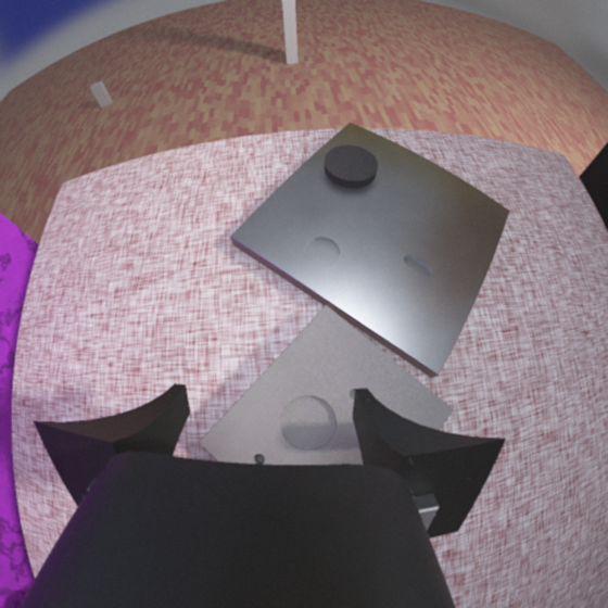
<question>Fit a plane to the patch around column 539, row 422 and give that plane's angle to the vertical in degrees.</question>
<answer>90 deg</answer>
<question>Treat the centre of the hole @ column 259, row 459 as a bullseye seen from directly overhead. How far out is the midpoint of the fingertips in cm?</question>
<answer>3.9 centimetres</answer>
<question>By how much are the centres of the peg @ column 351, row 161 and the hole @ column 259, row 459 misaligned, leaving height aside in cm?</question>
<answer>25.0 centimetres</answer>
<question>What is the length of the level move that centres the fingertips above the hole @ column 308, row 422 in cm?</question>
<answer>1.9 centimetres</answer>
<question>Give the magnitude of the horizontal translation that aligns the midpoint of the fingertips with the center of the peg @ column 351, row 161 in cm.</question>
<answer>21.1 centimetres</answer>
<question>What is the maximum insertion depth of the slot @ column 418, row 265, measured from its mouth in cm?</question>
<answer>0.7 centimetres</answer>
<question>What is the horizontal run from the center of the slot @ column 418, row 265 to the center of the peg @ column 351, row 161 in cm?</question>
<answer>11.1 centimetres</answer>
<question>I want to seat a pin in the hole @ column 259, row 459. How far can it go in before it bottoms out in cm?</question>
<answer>1.2 centimetres</answer>
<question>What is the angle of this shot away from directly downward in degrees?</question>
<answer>20 deg</answer>
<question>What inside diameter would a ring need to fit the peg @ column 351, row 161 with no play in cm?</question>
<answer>4.9 centimetres</answer>
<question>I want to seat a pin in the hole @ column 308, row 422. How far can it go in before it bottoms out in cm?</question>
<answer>0.3 centimetres</answer>
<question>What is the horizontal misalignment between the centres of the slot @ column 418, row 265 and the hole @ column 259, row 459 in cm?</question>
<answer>18.1 centimetres</answer>
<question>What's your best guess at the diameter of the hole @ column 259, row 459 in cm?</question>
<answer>0.8 centimetres</answer>
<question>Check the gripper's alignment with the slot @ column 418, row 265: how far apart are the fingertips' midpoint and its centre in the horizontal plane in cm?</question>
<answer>14.5 centimetres</answer>
